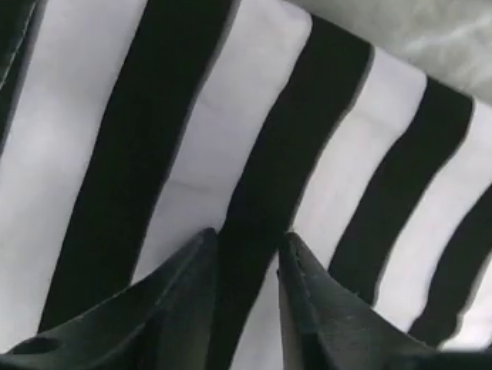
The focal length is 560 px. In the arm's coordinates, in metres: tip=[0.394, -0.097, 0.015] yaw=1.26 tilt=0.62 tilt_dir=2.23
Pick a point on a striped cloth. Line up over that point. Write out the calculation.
Striped cloth: pixel (138, 100)
Spot straight below the gripper: (240, 239)
Gap right in the picture: about -0.025 m
Gap up in the picture: about 0.040 m
Picture right, in the arm's axes = (cos(yaw), sin(yaw)) = (cos(1.26), sin(1.26)) = (0.306, 0.952)
Picture up, in the arm's axes = (-sin(yaw), cos(yaw)) = (-0.952, 0.306)
Move = gap right * picture right + gap up * picture up = -0.025 * (0.306, 0.952) + 0.040 * (-0.952, 0.306) = (-0.046, -0.012) m
New position = tip + move = (0.394, -0.097) + (-0.046, -0.012) = (0.348, -0.109) m
Distance to move = sqrt((-0.046)^2 + (-0.012)^2) = 0.048 m
Already lined up (within 0.02 m)? 0.048 >= 0.02, so no
